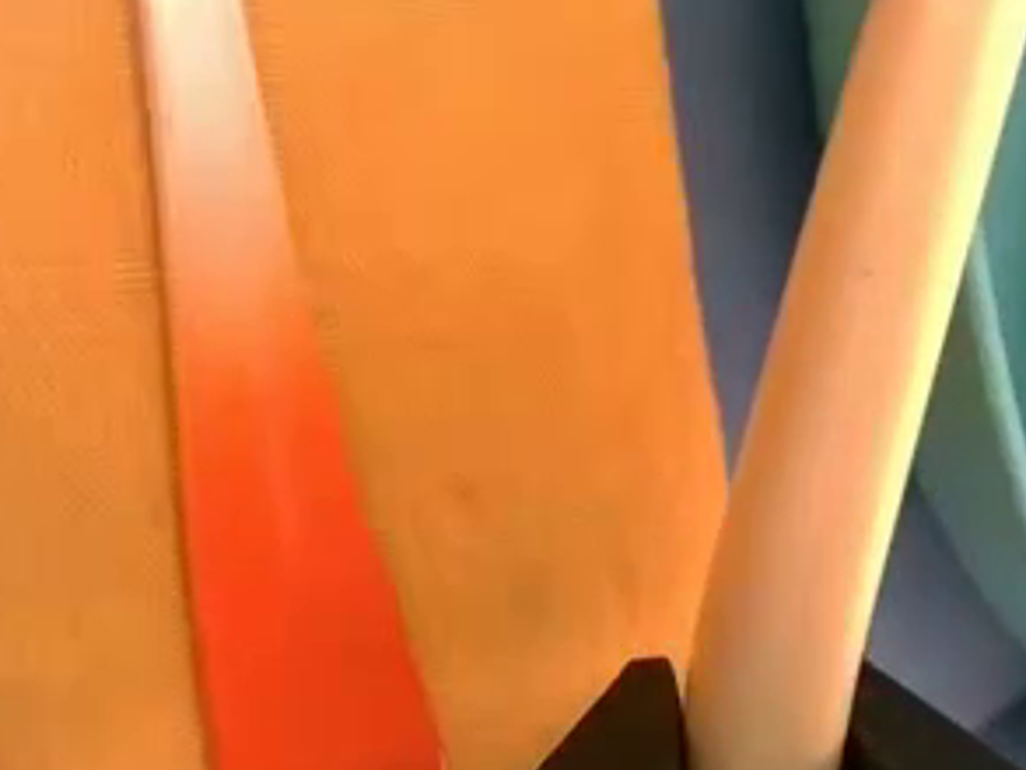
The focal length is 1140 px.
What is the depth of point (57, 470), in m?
0.085
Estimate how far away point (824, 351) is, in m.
0.086
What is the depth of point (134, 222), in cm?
8.7
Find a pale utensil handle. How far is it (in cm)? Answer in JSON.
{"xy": [842, 397], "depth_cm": 8.6}
